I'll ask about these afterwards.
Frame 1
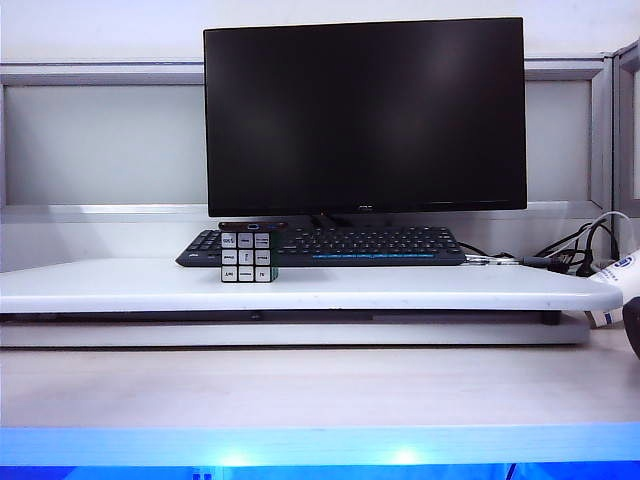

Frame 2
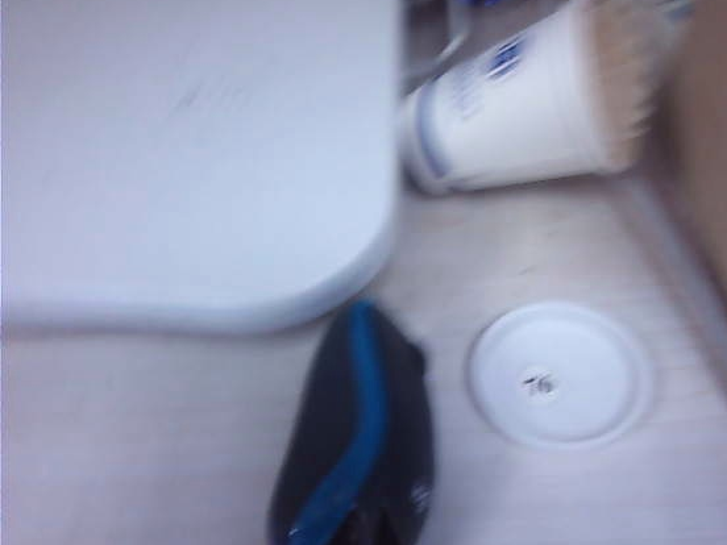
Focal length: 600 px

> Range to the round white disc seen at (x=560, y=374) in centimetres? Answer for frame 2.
Roughly 24.1 centimetres from the viewpoint.
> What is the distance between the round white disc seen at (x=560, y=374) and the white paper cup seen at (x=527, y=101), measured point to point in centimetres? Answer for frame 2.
~11.3 centimetres
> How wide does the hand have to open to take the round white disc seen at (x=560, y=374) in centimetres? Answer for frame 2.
My estimate is 7.4 centimetres.
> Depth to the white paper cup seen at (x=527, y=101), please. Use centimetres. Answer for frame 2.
24.9 centimetres from the camera.
